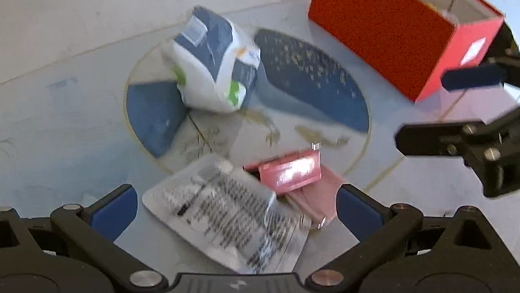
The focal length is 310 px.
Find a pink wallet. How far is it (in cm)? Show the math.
Location: (291, 175)
Endpoints: (282, 155), (294, 190)
Apparent size = √((294 − 282)² + (190 − 155)²) = 37 px
Actual size ≈ 2.7 cm
Distance from the camera = focal length × actual size ÷ apparent size = 310 × 2.7 ÷ 37 = 22.6 cm
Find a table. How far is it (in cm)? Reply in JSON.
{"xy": [34, 52], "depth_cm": 31.8}
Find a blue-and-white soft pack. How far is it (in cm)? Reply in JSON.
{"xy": [214, 67], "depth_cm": 25.8}
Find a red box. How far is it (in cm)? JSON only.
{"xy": [384, 32], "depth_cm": 33.0}
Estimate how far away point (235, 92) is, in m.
0.257
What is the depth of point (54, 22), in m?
0.368
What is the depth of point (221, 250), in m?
0.181
